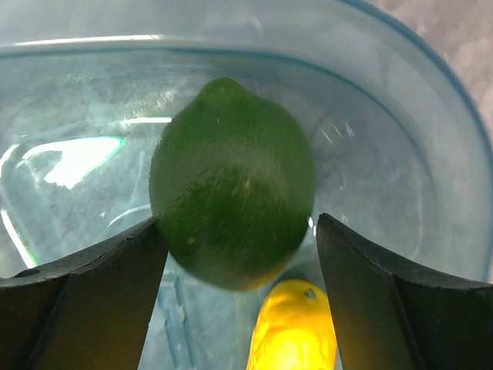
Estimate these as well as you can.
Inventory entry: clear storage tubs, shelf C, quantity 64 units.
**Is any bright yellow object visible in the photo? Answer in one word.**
Yes

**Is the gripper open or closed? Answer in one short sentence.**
The gripper is open.

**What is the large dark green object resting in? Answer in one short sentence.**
It is in a clear plastic container.

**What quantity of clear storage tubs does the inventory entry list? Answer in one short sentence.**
The entry lists 64 units.

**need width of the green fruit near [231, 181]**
About 70 mm.

